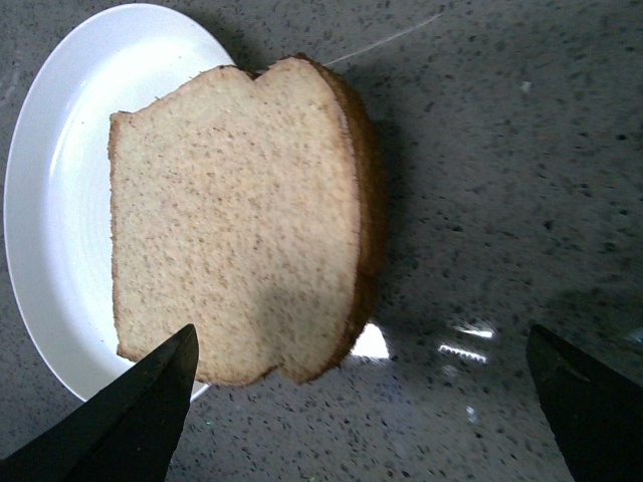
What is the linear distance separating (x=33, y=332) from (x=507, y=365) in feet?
0.756

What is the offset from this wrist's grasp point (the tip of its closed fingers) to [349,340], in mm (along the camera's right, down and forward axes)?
(-1, 3, 9)

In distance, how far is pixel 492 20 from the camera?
0.403 ft

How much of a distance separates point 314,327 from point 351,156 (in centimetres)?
4.7

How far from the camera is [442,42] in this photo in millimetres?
130

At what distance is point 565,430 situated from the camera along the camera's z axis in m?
0.087

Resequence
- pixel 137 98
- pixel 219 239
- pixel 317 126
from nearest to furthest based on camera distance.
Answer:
pixel 317 126
pixel 219 239
pixel 137 98

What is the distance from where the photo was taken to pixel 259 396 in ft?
0.558

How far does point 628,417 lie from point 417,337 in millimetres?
68

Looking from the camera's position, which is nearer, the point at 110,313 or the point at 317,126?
the point at 317,126

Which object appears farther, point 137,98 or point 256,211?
point 137,98

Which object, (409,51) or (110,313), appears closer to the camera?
(409,51)

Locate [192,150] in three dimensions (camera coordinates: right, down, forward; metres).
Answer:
(-0.046, -0.034, 0.141)

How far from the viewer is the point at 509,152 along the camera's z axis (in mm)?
121

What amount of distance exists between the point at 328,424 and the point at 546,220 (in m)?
0.106

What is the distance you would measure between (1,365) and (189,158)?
240mm

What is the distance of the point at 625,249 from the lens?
108 mm

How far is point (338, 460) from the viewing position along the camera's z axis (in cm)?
15.2

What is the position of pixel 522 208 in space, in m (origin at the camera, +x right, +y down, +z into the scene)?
(0.061, -0.011, 0.120)

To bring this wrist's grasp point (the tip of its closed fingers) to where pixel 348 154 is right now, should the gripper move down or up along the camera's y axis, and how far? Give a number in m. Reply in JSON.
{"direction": "up", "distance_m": 0.046}

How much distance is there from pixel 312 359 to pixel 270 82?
0.262ft

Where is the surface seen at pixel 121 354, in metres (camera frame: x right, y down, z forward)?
(-0.089, 0.048, 0.176)

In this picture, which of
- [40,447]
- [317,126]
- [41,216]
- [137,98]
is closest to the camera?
[40,447]

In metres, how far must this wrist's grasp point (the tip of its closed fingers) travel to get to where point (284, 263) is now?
0.031

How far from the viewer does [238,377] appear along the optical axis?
0.126 metres

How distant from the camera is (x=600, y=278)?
4.38 inches

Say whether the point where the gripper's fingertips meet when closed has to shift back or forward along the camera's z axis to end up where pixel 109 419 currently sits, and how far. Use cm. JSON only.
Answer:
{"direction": "back", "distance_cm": 3.4}
